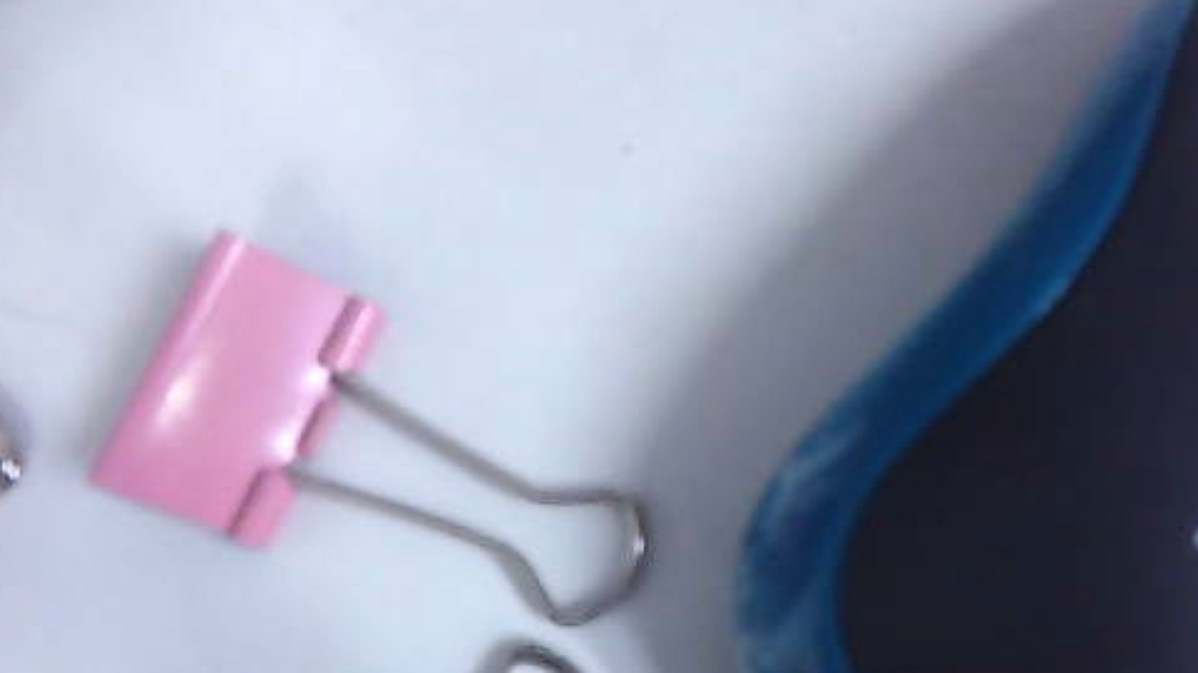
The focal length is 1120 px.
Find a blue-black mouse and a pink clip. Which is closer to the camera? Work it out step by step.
Blue-black mouse: at (1097, 594), depth ≈ 7.5 cm
Pink clip: at (229, 403), depth ≈ 10.3 cm
Compare the depths: 7.5 < 10.3
Closer to the camera: blue-black mouse
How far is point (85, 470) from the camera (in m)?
0.109
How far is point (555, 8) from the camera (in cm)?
11.3
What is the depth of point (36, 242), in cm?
11.1
